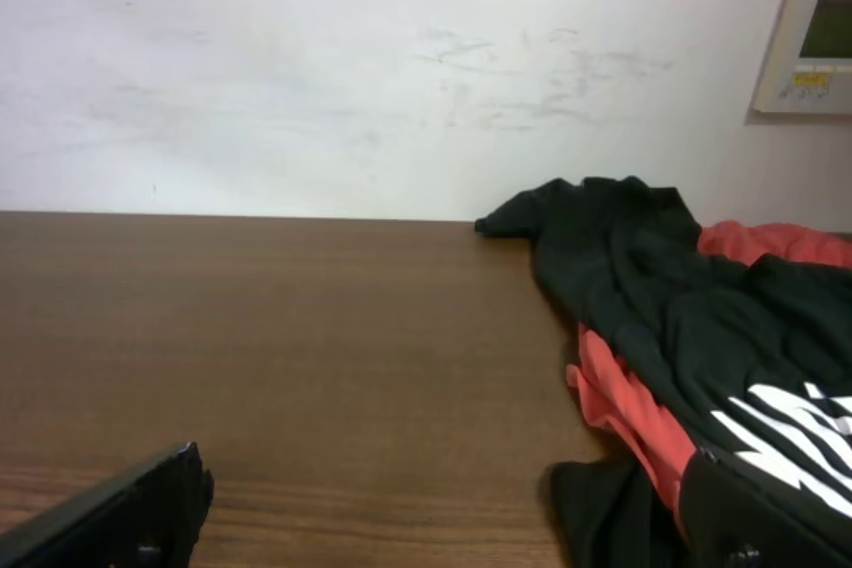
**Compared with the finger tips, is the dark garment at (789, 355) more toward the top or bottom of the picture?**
top

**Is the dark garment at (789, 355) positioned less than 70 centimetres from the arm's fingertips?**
yes

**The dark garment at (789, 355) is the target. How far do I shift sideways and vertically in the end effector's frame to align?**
23.4 centimetres to the right and 11.7 centimetres down

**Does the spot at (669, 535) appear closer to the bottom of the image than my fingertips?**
yes

